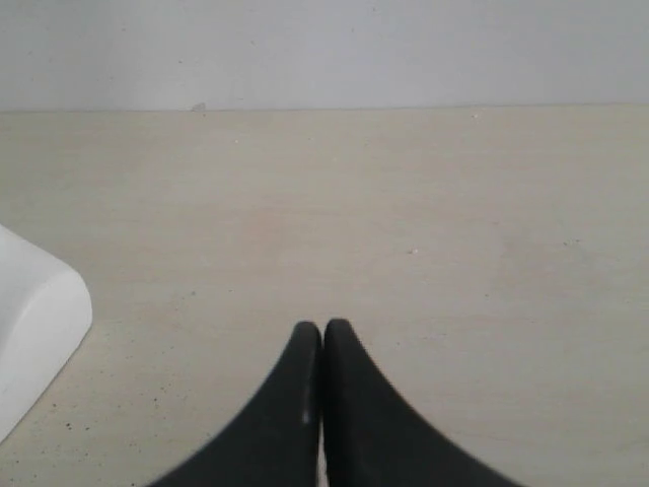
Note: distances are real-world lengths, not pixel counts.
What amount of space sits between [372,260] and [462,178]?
0.536 ft

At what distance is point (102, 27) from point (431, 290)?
0.550 meters

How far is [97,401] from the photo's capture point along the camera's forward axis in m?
0.314

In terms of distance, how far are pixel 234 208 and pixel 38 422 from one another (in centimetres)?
24.6

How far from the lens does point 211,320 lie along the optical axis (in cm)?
36.7

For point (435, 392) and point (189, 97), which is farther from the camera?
point (189, 97)

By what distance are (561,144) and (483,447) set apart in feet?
1.312

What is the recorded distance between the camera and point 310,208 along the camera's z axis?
19.03 inches

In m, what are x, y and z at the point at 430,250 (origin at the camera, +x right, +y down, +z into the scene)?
(0.091, 0.023, 0.420)

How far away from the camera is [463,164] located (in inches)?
21.19

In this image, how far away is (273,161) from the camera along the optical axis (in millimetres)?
569

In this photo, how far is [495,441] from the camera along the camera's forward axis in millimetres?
278

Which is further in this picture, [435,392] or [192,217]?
[192,217]

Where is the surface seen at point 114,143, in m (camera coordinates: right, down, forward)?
(-0.261, -0.099, 0.631)

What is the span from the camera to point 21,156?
611 millimetres

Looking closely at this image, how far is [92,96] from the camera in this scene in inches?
28.12

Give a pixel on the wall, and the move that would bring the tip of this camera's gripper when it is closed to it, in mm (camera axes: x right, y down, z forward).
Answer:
(407, 51), offset (107, -247, 510)

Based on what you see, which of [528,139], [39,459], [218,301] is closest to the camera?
[39,459]
